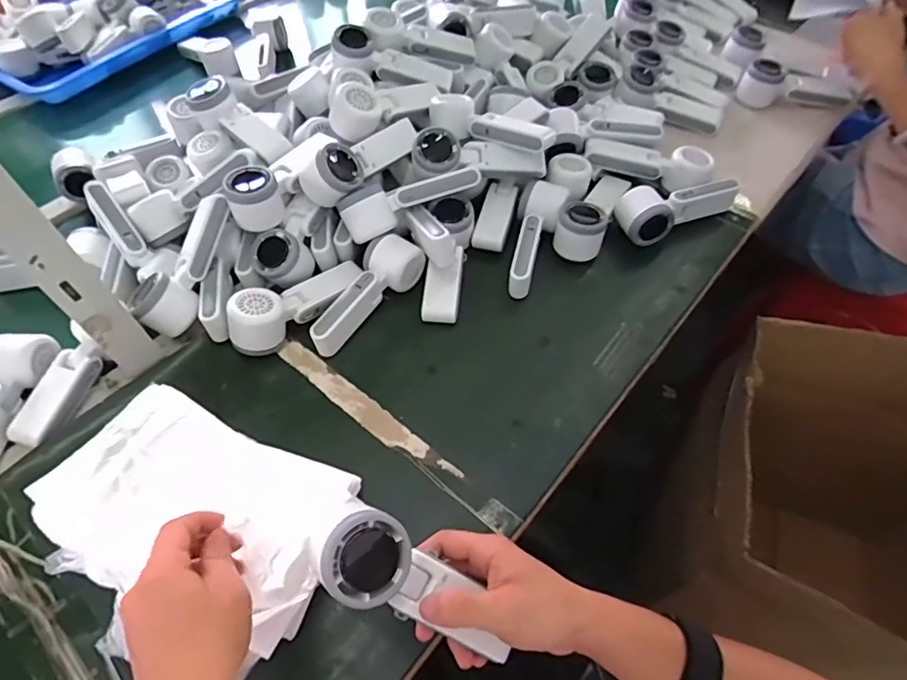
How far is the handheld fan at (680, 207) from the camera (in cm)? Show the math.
Edges: (623, 232), (736, 182)
Physical span ≈ 15.7 cm
Apparent span = √((736 − 623)² + (232 − 182)²) = 124 px
Focal length ≈ 530 px
Distance = focal length × physical span ÷ apparent span = 530 × 15.7 ÷ 124 = 67.1 cm
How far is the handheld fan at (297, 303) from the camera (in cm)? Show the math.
Edges: (226, 308), (362, 272)
Physical span ≈ 15.8 cm
Apparent span = √((362 − 226)² + (308 − 272)²) = 141 px
Distance = focal length × physical span ÷ apparent span = 530 × 15.8 ÷ 141 = 59.4 cm
